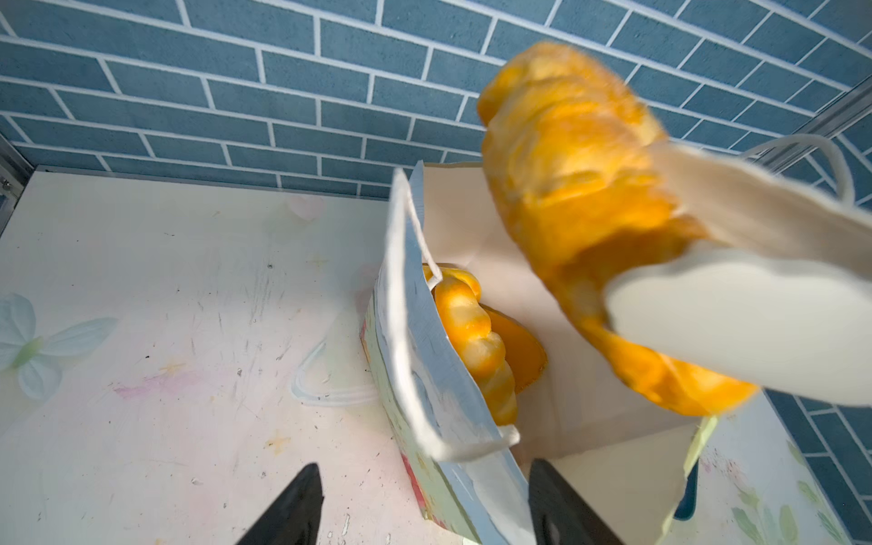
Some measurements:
I need to line up with the large golden speckled loaf near [575, 189]. How far sideways, in cm? Positive means left. -3.4
The large golden speckled loaf near [575, 189]: how far in front of the fingers, along the direction the hand points, in cm? 0.9
To center the gripper's aim on the large golden speckled loaf near [575, 189], which vertical direction in the camera picture? up
